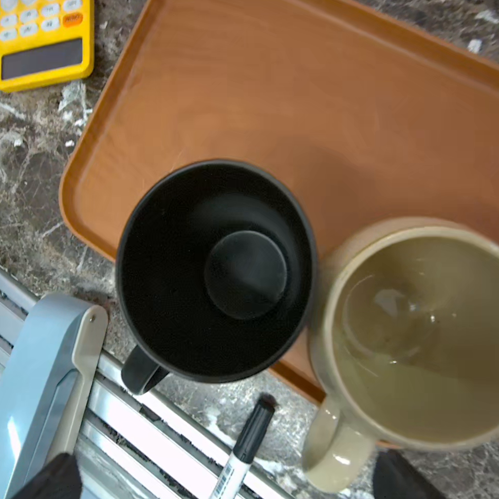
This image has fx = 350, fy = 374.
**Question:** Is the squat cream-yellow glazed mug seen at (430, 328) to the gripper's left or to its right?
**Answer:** right

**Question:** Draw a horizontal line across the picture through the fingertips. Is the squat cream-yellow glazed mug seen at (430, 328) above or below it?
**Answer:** above

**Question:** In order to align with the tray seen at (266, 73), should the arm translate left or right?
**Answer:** right

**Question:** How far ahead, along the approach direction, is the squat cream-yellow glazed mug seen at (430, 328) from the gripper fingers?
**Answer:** 10.6 centimeters

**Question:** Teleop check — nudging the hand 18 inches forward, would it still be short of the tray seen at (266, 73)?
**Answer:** nope

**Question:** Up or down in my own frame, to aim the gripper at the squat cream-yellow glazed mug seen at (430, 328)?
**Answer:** down

